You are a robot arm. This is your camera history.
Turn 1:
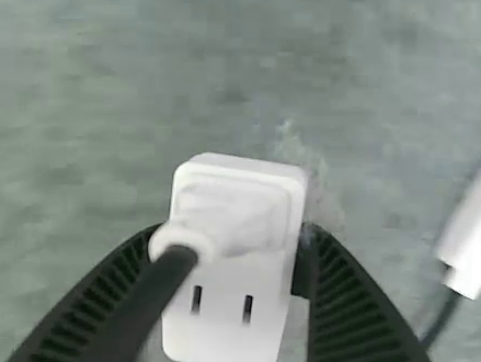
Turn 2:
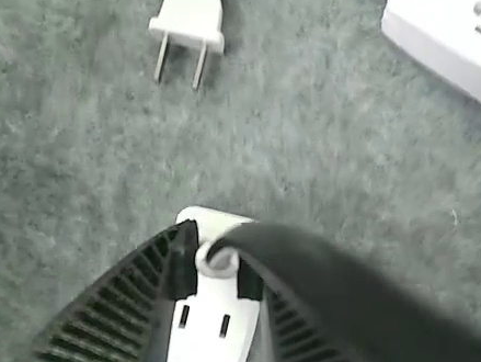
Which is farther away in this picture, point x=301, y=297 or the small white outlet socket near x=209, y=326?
small white outlet socket near x=209, y=326

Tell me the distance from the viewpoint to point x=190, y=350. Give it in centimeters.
15.0

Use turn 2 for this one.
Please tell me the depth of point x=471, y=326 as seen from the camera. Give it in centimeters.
15.8

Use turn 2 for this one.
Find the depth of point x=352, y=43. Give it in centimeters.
16.3

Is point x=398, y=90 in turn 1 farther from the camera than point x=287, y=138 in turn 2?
Yes

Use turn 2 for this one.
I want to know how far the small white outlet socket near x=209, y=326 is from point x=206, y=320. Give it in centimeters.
0.2

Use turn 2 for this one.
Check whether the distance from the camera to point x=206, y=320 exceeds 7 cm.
Yes

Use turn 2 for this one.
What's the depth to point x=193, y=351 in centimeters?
15.0

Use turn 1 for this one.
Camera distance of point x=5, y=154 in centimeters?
18.4

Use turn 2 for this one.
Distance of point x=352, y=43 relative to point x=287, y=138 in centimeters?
3.9

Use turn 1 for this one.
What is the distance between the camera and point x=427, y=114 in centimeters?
19.6

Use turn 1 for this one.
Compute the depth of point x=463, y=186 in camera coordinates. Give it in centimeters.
20.0

